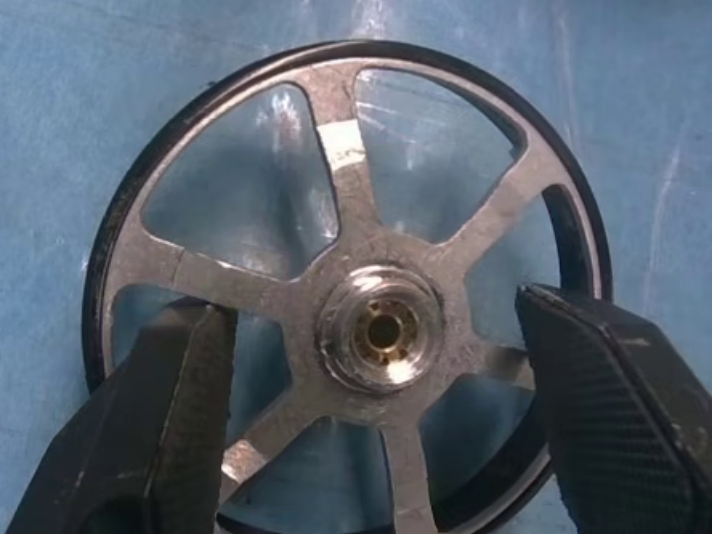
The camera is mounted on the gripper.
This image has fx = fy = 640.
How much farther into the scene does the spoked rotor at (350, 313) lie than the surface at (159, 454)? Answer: approximately 3.3 cm
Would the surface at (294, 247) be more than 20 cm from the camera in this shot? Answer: no
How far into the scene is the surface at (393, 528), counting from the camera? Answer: approximately 10.3 cm
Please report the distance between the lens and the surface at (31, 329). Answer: approximately 11.5 cm
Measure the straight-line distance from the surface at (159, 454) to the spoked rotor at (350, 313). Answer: approximately 4.1 cm
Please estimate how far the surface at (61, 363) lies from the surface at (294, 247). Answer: approximately 5.0 cm
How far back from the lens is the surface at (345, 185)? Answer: approximately 10.0 cm
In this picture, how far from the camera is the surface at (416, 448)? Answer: approximately 10.5 cm
